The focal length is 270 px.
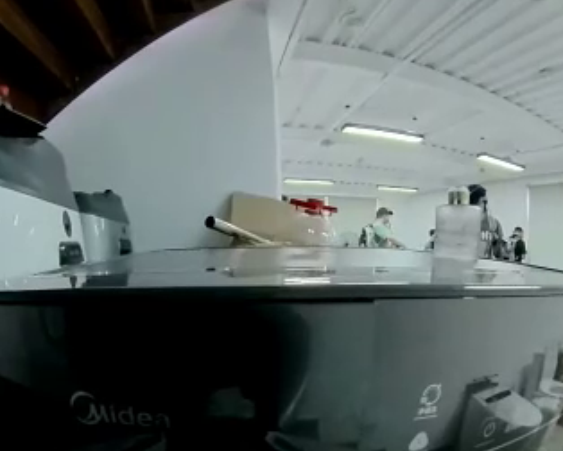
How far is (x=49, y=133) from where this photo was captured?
122.7cm

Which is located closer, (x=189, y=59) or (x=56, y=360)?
(x=56, y=360)

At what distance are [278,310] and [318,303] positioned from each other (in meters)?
0.014

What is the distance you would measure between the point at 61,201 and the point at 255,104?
1415mm

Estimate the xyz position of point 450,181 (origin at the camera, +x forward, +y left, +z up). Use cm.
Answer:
(559.2, -350.5, 104.2)

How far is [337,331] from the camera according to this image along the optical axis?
0.092 meters

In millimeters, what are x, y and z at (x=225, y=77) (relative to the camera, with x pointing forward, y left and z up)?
(1582, 295, 892)

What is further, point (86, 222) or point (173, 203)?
point (173, 203)

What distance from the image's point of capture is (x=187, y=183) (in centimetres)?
150.0

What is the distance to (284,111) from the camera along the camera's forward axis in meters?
3.784

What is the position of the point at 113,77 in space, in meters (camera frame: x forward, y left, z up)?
(1.356, 0.889, 0.915)

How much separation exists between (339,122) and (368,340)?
4.363 m

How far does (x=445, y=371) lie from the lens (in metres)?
0.103

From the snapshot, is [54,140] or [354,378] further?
[54,140]

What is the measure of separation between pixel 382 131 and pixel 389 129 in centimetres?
15.2

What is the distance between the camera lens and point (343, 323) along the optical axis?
0.305 ft

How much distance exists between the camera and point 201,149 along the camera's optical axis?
60.27 inches

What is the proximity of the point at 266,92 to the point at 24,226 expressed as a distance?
162.6 cm

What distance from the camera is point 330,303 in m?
0.093

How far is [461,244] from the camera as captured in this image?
0.369m

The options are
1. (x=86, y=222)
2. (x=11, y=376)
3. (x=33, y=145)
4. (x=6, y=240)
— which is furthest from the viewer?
(x=86, y=222)

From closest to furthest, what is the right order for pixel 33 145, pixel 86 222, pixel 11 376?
pixel 11 376 → pixel 33 145 → pixel 86 222

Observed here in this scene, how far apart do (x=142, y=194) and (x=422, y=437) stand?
158.9 centimetres
